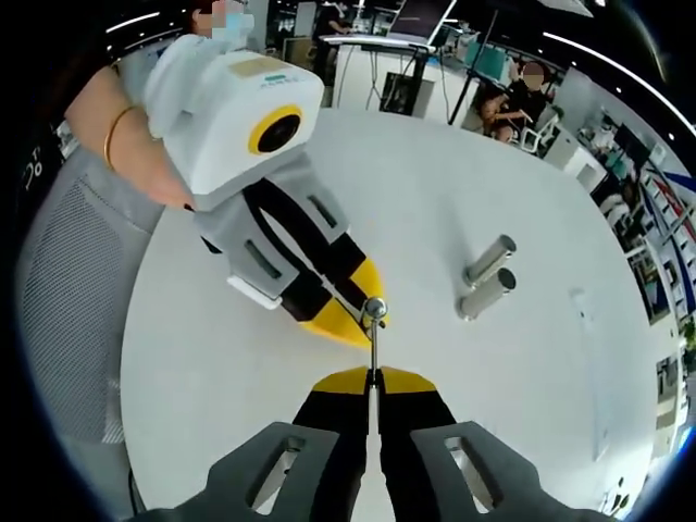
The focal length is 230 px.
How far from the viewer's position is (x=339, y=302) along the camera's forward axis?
0.434ft

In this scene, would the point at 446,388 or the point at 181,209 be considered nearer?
the point at 446,388

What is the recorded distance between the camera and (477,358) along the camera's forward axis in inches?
7.10

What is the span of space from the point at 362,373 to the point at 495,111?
238.9 centimetres

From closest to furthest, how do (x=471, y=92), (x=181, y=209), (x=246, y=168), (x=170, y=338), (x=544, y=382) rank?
(x=246, y=168) → (x=170, y=338) → (x=544, y=382) → (x=181, y=209) → (x=471, y=92)

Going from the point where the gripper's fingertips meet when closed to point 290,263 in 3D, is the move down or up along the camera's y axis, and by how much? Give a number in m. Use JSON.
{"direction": "up", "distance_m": 0.063}

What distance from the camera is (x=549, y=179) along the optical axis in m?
0.446

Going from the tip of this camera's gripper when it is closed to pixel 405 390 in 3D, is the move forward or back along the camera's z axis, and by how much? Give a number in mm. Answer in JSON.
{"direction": "back", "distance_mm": 45}

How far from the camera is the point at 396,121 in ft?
1.331

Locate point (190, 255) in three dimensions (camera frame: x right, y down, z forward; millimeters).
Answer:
(-176, -11, 190)

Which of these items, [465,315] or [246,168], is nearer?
[246,168]

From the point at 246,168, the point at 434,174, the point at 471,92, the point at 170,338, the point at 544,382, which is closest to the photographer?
the point at 246,168

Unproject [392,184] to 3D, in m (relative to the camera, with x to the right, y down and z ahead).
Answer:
(0.039, -0.106, 0.285)

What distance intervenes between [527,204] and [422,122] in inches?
11.22

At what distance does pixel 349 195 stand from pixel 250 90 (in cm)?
20.9

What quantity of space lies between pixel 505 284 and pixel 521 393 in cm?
12.6

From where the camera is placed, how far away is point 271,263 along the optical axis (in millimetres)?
115

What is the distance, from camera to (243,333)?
0.537 feet

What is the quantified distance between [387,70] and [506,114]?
3.782ft

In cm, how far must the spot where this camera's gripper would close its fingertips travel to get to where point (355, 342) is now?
2.0

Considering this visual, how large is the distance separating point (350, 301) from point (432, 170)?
26.6 centimetres

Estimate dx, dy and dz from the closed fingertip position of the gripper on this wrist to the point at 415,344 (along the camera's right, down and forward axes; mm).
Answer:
(41, 4, 56)

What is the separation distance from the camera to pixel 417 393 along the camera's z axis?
0.078m

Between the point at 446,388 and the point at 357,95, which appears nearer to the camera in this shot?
the point at 446,388

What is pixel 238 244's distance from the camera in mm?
107

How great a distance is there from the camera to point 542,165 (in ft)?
1.617

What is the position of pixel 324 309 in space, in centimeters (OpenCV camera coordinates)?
(-2.1, 2.4, 12.6)
